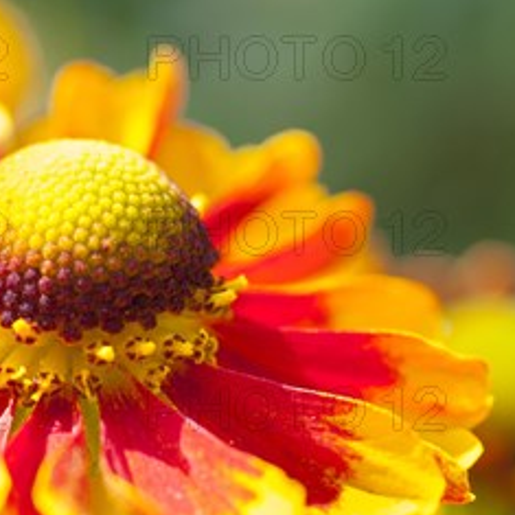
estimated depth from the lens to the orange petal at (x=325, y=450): 0.188 m
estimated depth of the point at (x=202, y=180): 0.225 m
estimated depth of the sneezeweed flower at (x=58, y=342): 0.196 m
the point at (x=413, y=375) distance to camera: 0.193 m
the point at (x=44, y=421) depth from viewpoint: 0.191 m
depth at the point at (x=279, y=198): 0.210 m
